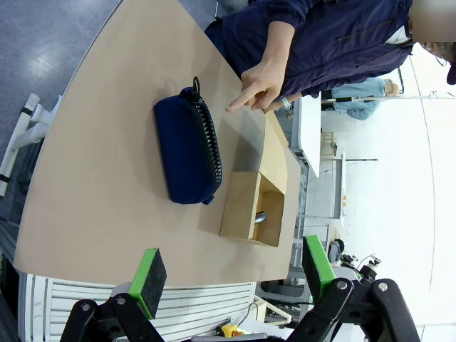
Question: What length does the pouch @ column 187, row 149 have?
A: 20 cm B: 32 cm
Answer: A

